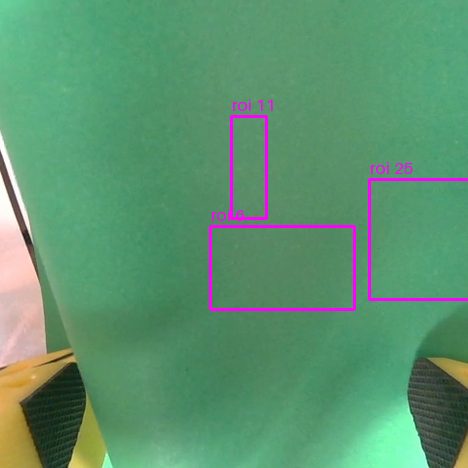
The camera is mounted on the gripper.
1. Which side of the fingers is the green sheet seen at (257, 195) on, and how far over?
0.2 cm to the right
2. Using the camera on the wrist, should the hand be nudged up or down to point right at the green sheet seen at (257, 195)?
up
